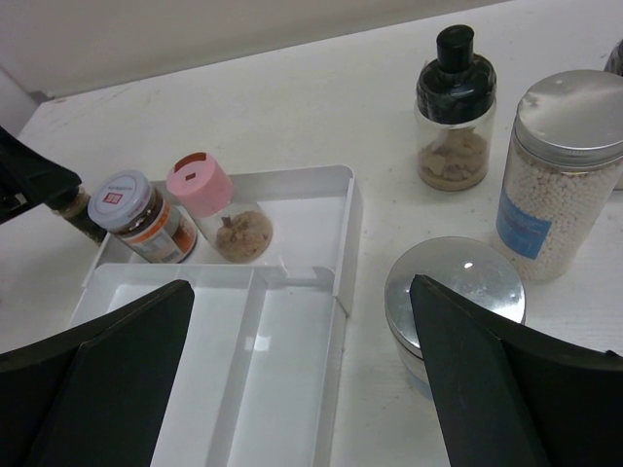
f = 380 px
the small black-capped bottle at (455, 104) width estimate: 6.0 centimetres
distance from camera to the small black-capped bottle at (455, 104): 28.3 centimetres
